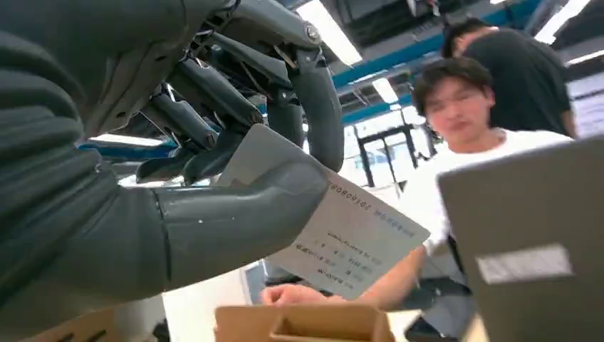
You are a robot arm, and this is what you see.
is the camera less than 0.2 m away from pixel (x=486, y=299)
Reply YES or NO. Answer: NO.
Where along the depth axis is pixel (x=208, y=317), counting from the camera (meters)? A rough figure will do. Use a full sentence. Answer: Pixel (x=208, y=317) is at a depth of 0.54 m.
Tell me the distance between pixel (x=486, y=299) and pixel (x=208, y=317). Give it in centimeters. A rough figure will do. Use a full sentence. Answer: Taking depth into account, pixel (x=486, y=299) and pixel (x=208, y=317) are 44 cm apart.
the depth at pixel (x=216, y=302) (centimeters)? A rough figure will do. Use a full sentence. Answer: The z-distance from the camera to pixel (x=216, y=302) is 56 cm.
